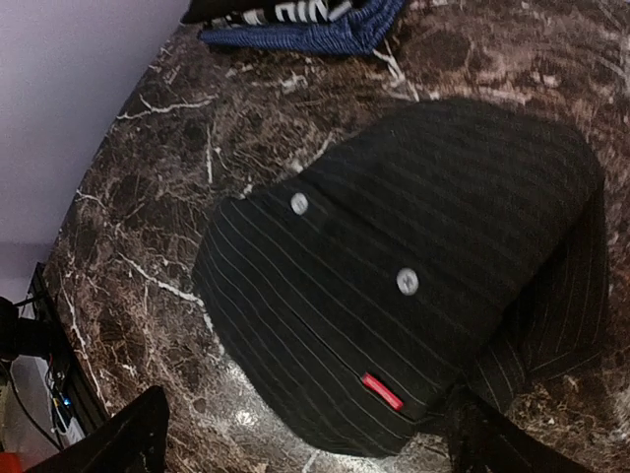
[request] I need to know which is nearer the camera, the surface at (369, 41) or the surface at (122, 274). Use a full sentence.
[reply] From the camera's viewpoint, the closer of the surface at (369, 41) and the surface at (122, 274) is the surface at (369, 41).
[request] Which is the more distant of the surface at (375, 17) and the surface at (563, 93)? Use a full sentence.
[reply] Of the surface at (375, 17) and the surface at (563, 93), the more remote from the camera is the surface at (375, 17).
[request] How far into the scene is the surface at (547, 118), counting from the camera? Use a full sentence.
[reply] Relative to the camera, the surface at (547, 118) sits at a depth of 21.0cm.
[request] Is the surface at (178, 359) nearer the camera than the surface at (158, 269), or is it the reverse? Use a full sentence.
[reply] Of the surface at (178, 359) and the surface at (158, 269), the lower depth value goes to the surface at (178, 359).
[request] Checking: how far is the surface at (178, 359) from the surface at (369, 41)? Use a full sentence.
[reply] The direct distance between the surface at (178, 359) and the surface at (369, 41) works out to 37.4cm.
